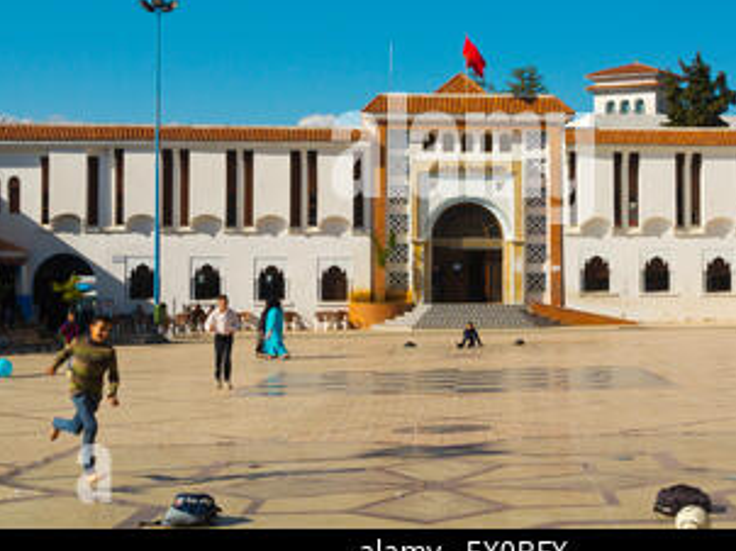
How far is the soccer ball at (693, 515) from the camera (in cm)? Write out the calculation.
Endpoints: (673, 518), (709, 518)
Actual span: about 22.3 cm
Apparent span = 709 - 673 = 36 px
Focal length: about 1200 px
Depth = focal length * actual span / apparent span = 1200 * 22.3 / 36 = 743.3 cm
